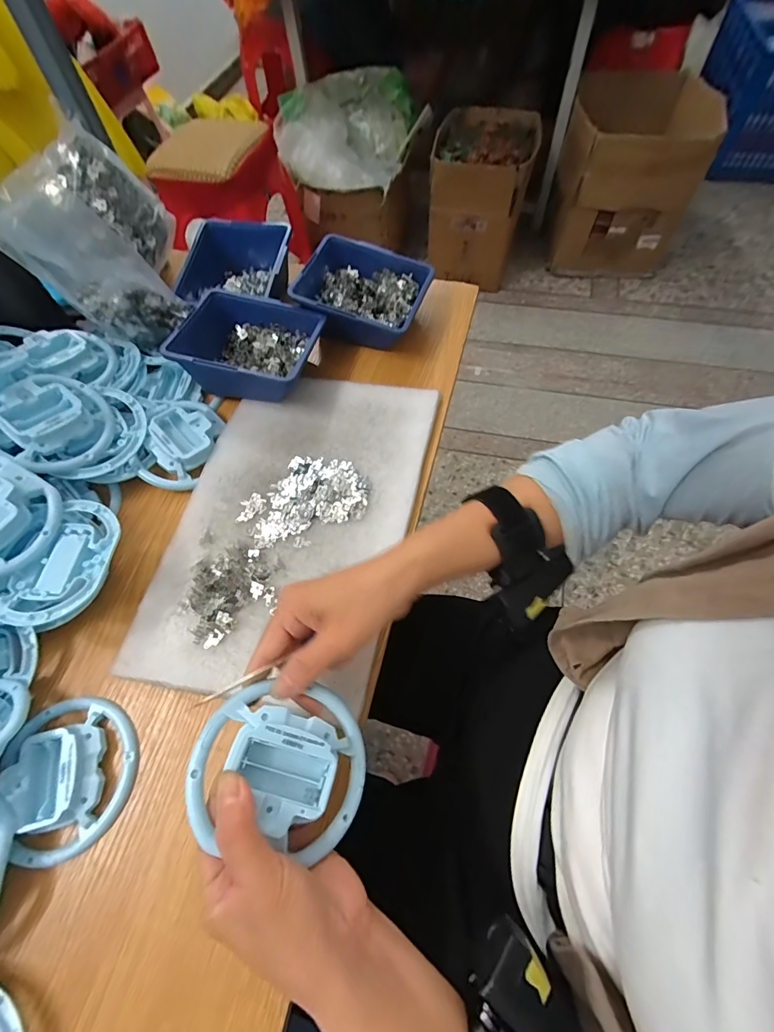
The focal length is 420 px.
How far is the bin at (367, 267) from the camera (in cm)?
50.2
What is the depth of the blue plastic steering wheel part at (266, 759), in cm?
25.8
